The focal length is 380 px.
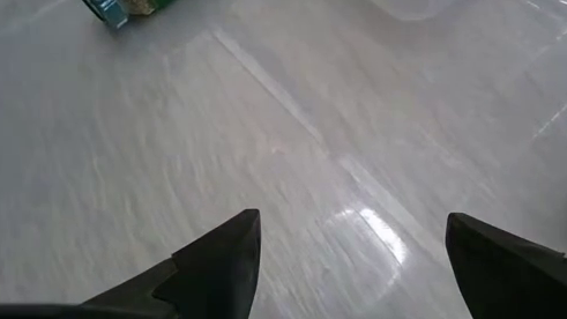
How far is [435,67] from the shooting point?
242 mm

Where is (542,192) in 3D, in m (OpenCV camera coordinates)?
(0.142, 0.018, 0.191)

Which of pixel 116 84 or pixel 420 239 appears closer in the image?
pixel 420 239

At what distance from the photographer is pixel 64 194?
0.25m

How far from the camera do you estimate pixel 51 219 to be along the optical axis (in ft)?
0.80

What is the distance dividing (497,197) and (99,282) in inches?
8.89

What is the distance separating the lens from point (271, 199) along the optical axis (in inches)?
8.67

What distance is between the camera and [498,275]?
3.01 inches

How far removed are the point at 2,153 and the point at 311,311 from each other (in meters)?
0.24

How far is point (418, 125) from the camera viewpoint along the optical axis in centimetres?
22.5

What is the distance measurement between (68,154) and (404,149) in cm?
22.1

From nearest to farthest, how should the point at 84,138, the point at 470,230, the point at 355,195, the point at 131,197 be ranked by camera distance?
the point at 470,230, the point at 355,195, the point at 131,197, the point at 84,138

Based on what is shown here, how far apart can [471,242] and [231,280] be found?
0.06 metres

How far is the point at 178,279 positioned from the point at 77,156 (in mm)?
229

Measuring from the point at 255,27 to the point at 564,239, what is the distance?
24.5cm

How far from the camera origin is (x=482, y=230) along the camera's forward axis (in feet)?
0.28

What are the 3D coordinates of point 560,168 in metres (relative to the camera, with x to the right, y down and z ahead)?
(0.156, 0.005, 0.195)

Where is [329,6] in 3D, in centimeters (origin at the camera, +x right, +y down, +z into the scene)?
(3.6, -11.8, 28.6)

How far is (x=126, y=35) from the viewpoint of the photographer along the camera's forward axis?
1.021 feet

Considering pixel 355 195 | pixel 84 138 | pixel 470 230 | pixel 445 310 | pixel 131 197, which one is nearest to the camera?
pixel 470 230

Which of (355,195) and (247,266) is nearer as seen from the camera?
(247,266)

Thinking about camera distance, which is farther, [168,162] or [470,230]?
[168,162]

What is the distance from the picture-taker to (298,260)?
0.20 metres
